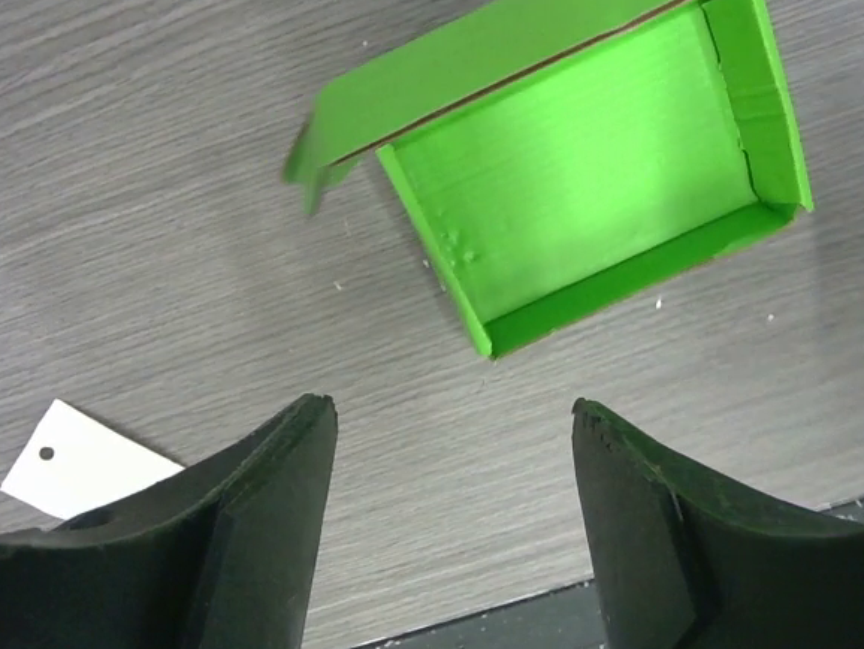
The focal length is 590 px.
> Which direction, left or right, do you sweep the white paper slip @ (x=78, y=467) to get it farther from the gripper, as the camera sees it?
Left
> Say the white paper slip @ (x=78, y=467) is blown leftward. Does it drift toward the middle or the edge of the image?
The edge
